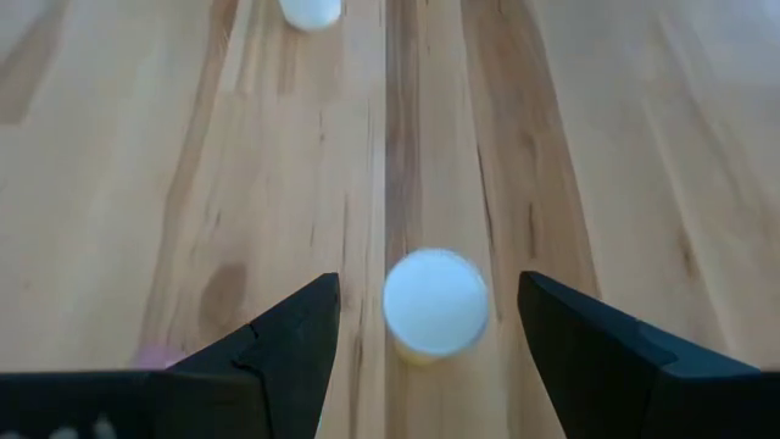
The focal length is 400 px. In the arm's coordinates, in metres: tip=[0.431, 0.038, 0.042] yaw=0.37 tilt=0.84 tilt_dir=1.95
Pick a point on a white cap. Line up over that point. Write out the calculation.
White cap: at (435, 304)
Spot straight below the gripper: (436, 286)
Error right in the image ≈ -0.002 m
Error up in the image ≈ -0.007 m
Image right, in the arm's axes = (cos(yaw), sin(yaw)) = (cos(0.37), sin(0.37)) = (0.932, 0.362)
Image up, in the arm's axes = (-sin(yaw), cos(yaw)) = (-0.362, 0.932)
Move = error right × image right + error up × image up = -0.002 × (0.932, 0.362) + (-0.007) × (-0.362, 0.932) = (0.001, -0.007) m
Target = tip + move = (0.431, 0.038) + (0.001, -0.007) = (0.432, 0.031) m
Distance to move = √(0.001² + (-0.007)²) = 0.007 m
Already lined up (within 0.02 m)? 0.007 < 0.02, so yes
